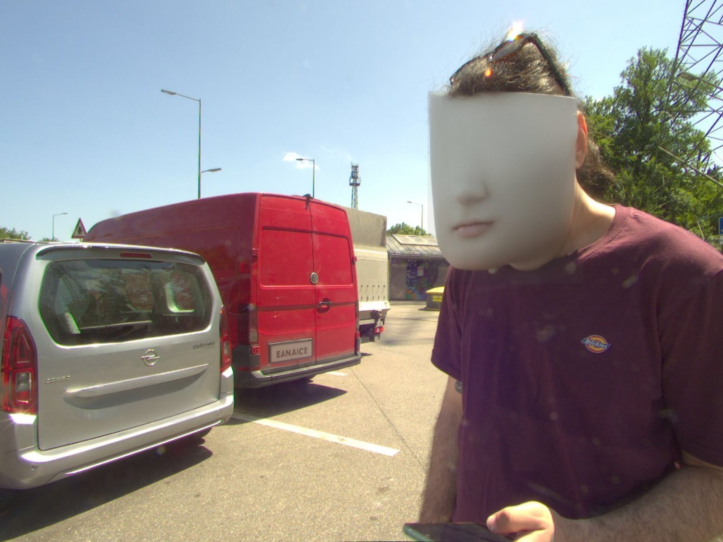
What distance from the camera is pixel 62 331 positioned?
284cm

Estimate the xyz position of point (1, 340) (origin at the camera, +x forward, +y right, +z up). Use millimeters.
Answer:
(2566, -2288, -391)

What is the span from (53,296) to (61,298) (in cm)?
22

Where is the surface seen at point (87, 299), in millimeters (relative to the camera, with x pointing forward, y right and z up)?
(3254, -2256, -206)

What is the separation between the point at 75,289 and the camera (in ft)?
10.4

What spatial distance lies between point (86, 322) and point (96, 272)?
359 millimetres

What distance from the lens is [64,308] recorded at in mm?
2971

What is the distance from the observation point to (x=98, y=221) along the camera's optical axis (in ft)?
23.7

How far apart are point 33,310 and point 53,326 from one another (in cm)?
15

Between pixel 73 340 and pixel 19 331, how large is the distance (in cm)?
28

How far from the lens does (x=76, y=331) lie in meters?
2.99

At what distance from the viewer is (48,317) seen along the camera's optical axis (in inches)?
107

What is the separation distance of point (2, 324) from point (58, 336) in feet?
0.94

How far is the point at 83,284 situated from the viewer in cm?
321

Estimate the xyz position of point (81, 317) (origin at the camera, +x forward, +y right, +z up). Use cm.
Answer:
(312, -221, -32)

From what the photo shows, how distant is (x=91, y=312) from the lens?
3003mm

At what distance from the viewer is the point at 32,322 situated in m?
2.73
